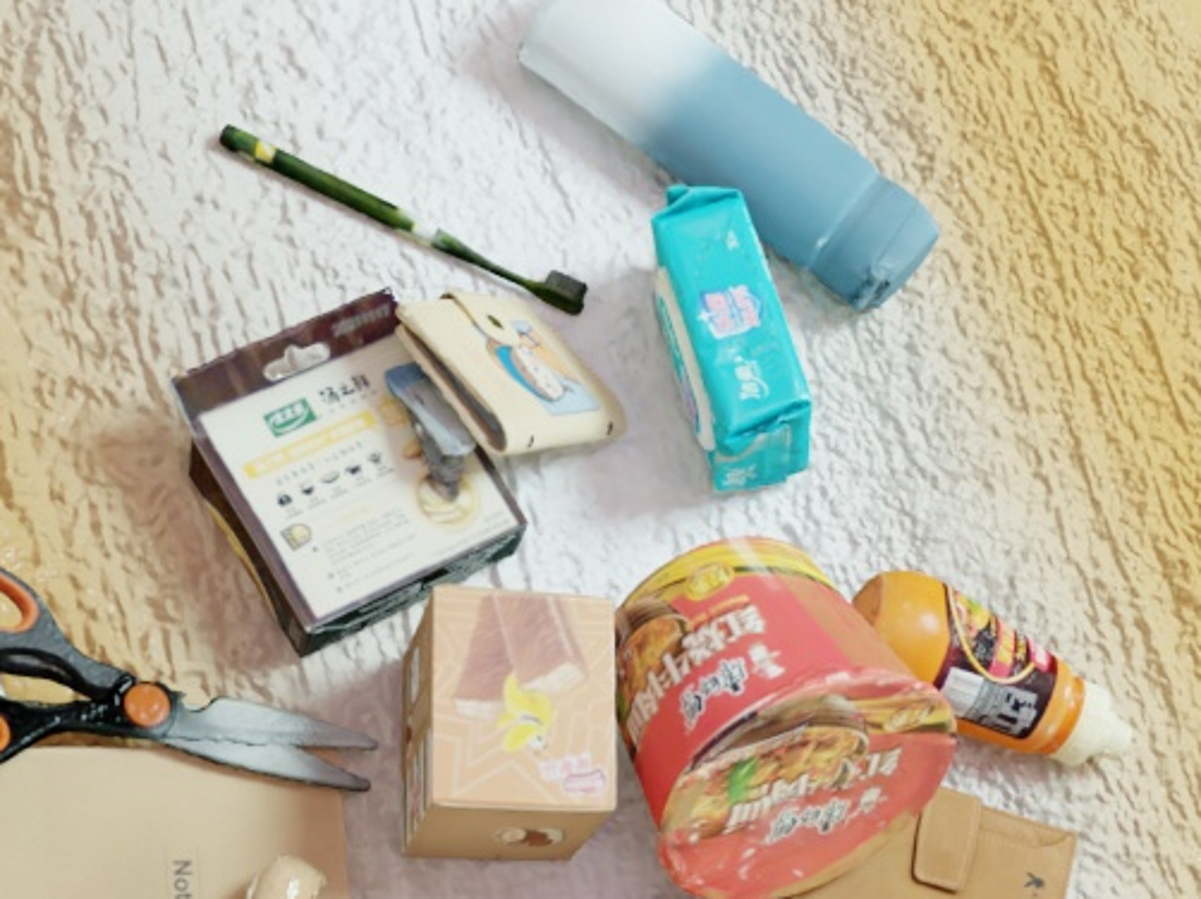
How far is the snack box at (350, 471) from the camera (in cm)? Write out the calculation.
Endpoints: (274, 333), (411, 603)
Actual size ≈ 13.4 cm
Apparent size = √((411 − 274)² + (603 − 333)²) = 303 px
Focal length ≈ 2200 px
Depth = focal length × actual size / apparent size = 2200 × 13.4 / 303 = 97.3 cm
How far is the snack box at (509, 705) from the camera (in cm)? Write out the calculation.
Endpoints: (509, 590), (509, 860)
Actual size ≈ 11.5 cm
Apparent size = 860 − 590 = 270 px
Depth = focal length × actual size / apparent size = 2200 × 11.5 / 270 = 93.7 cm
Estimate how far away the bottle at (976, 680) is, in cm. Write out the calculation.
Endpoints: (863, 585), (1115, 755)
Actual size ≈ 14.3 cm
Apparent size = √((1115 − 863)² + (755 − 585)²) = 304 px
Depth = focal length × actual size / apparent size = 2200 × 14.3 / 304 = 103.5 cm
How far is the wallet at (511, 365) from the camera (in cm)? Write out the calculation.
Endpoints: (399, 305), (622, 430)
Actual size ≈ 11.5 cm
Apparent size = √((622 − 399)² + (430 − 305)²) = 256 px
Depth = focal length × actual size / apparent size = 2200 × 11.5 / 256 = 98.8 cm
